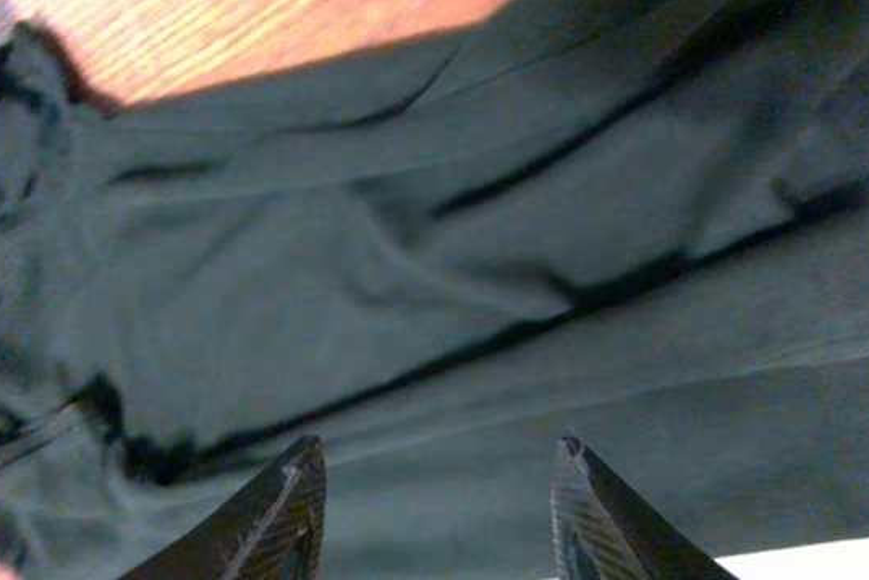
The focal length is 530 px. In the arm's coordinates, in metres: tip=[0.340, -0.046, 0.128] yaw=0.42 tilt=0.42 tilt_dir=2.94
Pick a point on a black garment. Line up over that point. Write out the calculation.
Black garment: pixel (580, 217)
Spot straight below the gripper: (555, 311)
Error right in the image ≈ 0.008 m
Error up in the image ≈ 0.040 m
Image right, in the arm's axes = (cos(yaw), sin(yaw)) = (cos(0.42), sin(0.42)) = (0.913, 0.408)
Image up, in the arm's axes = (-sin(yaw), cos(yaw)) = (-0.408, 0.913)
Move = error right × image right + error up × image up = 0.008 × (0.913, 0.408) + 0.040 × (-0.408, 0.913) = (-0.009, 0.040) m
New position = tip + move = (0.340, -0.046) + (-0.009, 0.040) = (0.331, -0.006) m
Length of the move = √((-0.009)² + 0.040²) = 0.041 m
Lined up before the move (within 0.02 m)? 0.041 ≥ 0.02, so no
